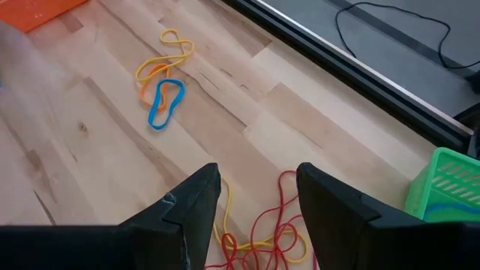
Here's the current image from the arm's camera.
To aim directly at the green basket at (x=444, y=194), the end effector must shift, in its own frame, down.
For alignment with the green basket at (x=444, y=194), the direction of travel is right.
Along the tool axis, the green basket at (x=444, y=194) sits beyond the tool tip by 4 inches.
